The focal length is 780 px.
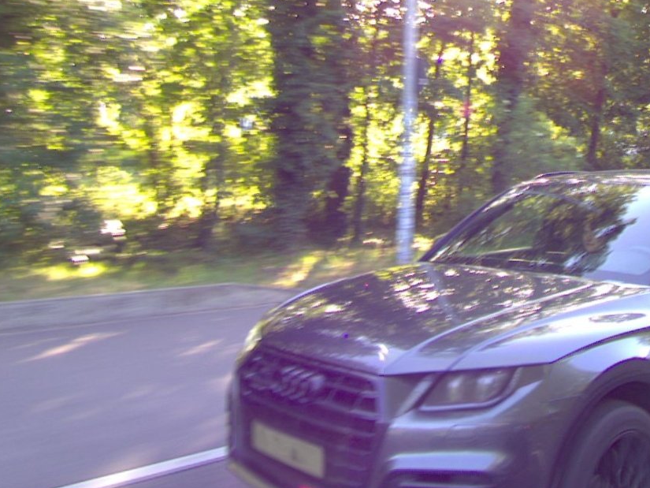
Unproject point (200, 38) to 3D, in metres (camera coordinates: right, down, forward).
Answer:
(-2.89, -4.66, 18.45)

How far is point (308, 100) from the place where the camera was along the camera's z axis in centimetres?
1342

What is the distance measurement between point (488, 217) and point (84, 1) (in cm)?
760

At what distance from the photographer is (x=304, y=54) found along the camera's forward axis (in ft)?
44.4

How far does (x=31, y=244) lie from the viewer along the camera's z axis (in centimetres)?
1044

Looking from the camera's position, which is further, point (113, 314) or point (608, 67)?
point (608, 67)

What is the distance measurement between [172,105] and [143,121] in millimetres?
1109

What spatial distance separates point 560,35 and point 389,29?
7221 mm

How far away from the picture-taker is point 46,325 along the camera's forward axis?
879cm

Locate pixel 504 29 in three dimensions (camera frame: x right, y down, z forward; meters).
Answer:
(3.55, -4.07, 14.98)

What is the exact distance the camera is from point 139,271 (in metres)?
12.3

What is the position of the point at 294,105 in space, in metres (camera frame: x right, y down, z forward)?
(-0.51, -2.32, 13.56)

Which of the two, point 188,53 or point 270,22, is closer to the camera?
point 270,22

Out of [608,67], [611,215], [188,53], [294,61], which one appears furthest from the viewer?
[608,67]

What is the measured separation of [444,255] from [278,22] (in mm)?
10490

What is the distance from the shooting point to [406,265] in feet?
14.5

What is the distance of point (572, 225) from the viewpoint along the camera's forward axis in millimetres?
5273

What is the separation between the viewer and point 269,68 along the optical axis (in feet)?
45.6

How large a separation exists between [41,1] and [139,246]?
6165mm

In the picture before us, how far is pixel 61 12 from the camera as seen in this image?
32.8 ft

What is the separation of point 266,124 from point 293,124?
0.80 metres

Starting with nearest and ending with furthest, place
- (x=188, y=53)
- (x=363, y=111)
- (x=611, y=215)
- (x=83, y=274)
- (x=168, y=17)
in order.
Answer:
(x=611, y=215)
(x=83, y=274)
(x=188, y=53)
(x=168, y=17)
(x=363, y=111)
